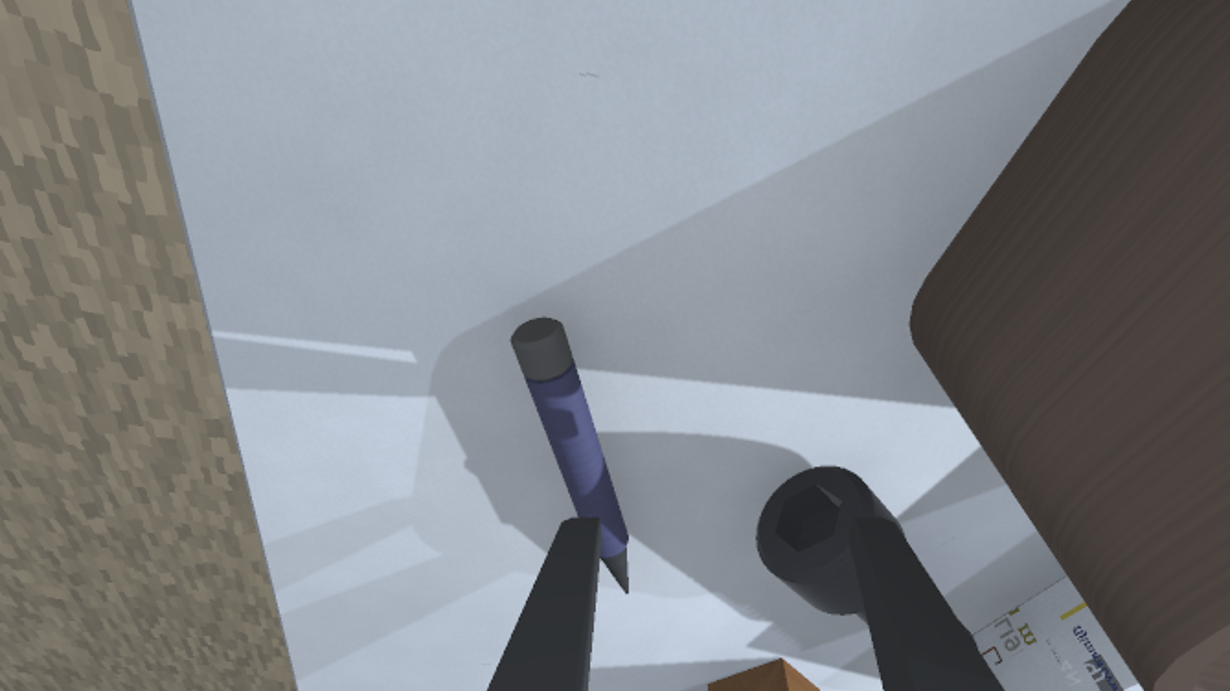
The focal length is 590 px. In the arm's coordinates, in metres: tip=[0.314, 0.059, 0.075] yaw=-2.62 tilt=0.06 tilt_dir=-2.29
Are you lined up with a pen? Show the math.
Pen: at (572, 434)
Spot straight below the gripper: (709, 422)
Offset right in the image ≈ -0.031 m
Offset up in the image ≈ 0.008 m (as if seen from straight overhead; perspective puts the point's pixel below the landing spot)
Image right, in the arm's axes = (cos(yaw), sin(yaw)) = (cos(-2.62), sin(-2.62)) = (-0.867, -0.498)
Image up, in the arm's axes = (-sin(yaw), cos(yaw)) = (0.498, -0.867)
Move = offset right * image right + offset up * image up = -0.031 * (-0.867, -0.498) + 0.008 * (0.498, -0.867) = (0.031, 0.009) m
Target = tip + move = (0.314, 0.059) + (0.031, 0.009) = (0.345, 0.068) m
Distance to move = sqrt(0.031^2 + 0.009^2) = 0.032 m
Lined up (within 0.02 m)? 0.032 >= 0.02, so no
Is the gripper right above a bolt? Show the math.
Bolt: at (809, 522)
Spot straight below the gripper: (709, 422)
Offset right in the image ≈ 0.026 m
Offset up in the image ≈ -0.027 m
Image right, in the arm's axes = (cos(yaw), sin(yaw)) = (cos(-2.62), sin(-2.62)) = (-0.867, -0.498)
Image up, in the arm's axes = (-sin(yaw), cos(yaw)) = (0.498, -0.867)
Move = offset right * image right + offset up * image up = 0.026 * (-0.867, -0.498) + (-0.027) * (0.498, -0.867) = (-0.036, 0.010) m
Target = tip + move = (0.314, 0.059) + (-0.036, 0.010) = (0.278, 0.069) m
Distance to move = sqrt((-0.036)^2 + 0.010^2) = 0.037 m
Lined up (within 0.02 m)? 0.037 >= 0.02, so no
